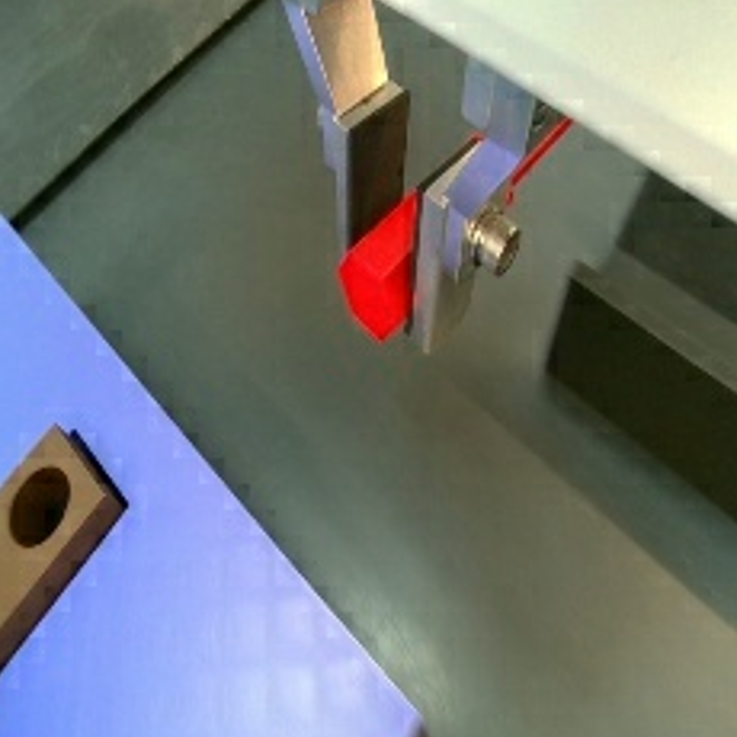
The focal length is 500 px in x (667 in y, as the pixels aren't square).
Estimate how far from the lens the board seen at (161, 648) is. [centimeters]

~13.8 cm.

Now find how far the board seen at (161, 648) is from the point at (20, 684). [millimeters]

~41 mm.

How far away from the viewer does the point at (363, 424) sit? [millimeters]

~218 mm.

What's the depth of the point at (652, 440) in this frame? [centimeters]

~19.3 cm.

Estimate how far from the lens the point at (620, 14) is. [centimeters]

~6.1 cm.

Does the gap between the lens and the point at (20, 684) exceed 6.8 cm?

Yes.

